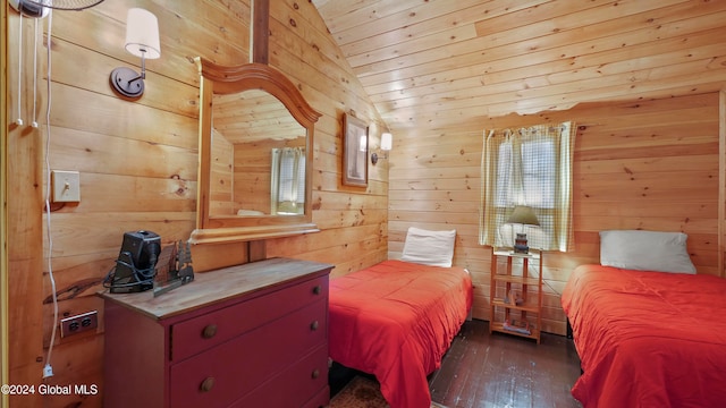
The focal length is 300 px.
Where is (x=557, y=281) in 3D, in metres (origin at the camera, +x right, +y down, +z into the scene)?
(1.80, 0.72, 2.81)

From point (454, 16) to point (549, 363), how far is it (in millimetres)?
2632

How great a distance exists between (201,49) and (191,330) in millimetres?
1315

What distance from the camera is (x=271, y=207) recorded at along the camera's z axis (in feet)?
6.15

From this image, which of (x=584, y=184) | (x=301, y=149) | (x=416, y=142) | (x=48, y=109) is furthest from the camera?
(x=416, y=142)

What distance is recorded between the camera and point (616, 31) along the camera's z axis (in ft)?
6.65

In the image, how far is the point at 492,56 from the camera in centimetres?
238

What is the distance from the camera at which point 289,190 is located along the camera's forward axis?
6.58 ft

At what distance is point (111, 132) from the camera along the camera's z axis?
1.20 metres

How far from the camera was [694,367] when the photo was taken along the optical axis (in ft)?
3.75

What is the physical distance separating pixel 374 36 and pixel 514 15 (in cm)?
100

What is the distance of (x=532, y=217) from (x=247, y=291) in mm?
2355

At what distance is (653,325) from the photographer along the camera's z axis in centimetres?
135

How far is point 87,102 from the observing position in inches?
44.6

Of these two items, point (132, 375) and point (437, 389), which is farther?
point (437, 389)

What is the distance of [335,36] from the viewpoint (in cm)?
250

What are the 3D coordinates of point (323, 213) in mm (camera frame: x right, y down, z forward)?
(-311, 77, 2420)

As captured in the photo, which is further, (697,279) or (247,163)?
(697,279)

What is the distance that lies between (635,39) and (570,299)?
1.90 meters

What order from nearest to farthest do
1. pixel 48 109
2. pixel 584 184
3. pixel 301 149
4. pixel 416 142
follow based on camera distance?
pixel 48 109 → pixel 301 149 → pixel 584 184 → pixel 416 142

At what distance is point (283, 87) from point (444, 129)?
1900 mm

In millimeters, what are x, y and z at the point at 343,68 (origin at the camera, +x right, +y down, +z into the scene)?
(-171, -1170, 2631)

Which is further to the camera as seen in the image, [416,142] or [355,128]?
[416,142]
